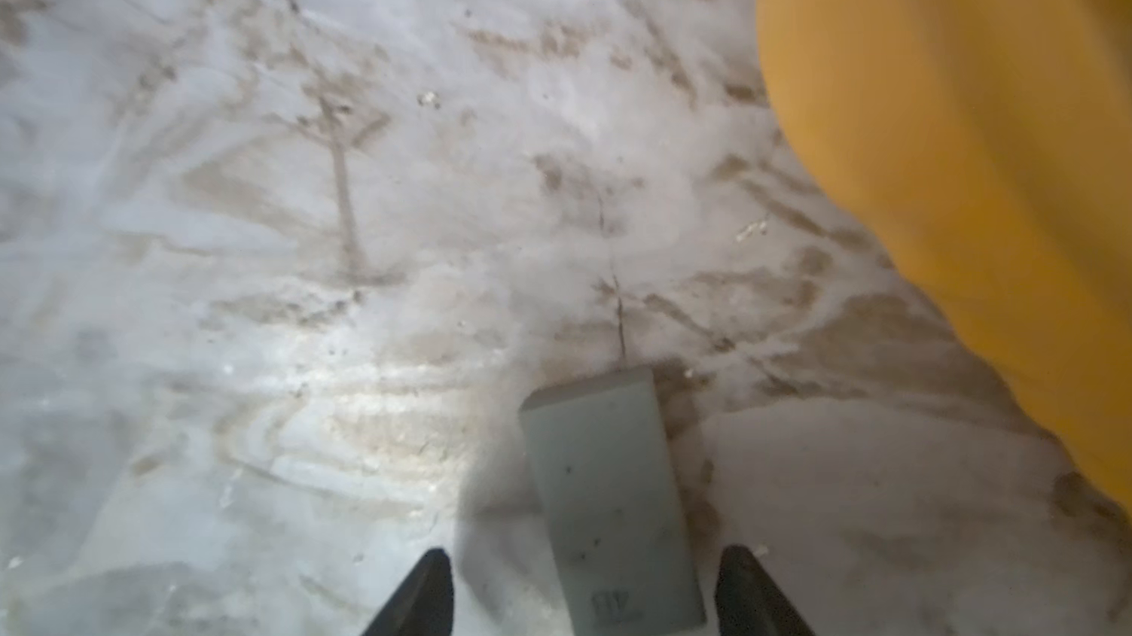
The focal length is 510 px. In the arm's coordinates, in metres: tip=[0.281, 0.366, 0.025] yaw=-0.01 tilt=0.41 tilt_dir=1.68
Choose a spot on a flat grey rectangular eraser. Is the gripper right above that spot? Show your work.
Flat grey rectangular eraser: pixel (606, 499)
Going straight down, the gripper lands at: (591, 577)
Error right in the image ≈ 0.003 m
Error up in the image ≈ 0.016 m
Image right, in the arm's axes = (cos(yaw), sin(yaw)) = (cos(-0.01), sin(-0.01)) = (1.000, -0.010)
Image up, in the arm's axes = (-sin(yaw), cos(yaw)) = (0.010, 1.000)
Move = error right * image right + error up * image up = 0.003 * (1.000, -0.010) + 0.016 * (0.010, 1.000) = (0.003, 0.016) m
Target = tip + move = (0.281, 0.366) + (0.003, 0.016) = (0.284, 0.382) m
Length of the move = sqrt(0.003^2 + 0.016^2) = 0.016 m
Lined up (within 0.02 m)? 0.016 < 0.02, so yes
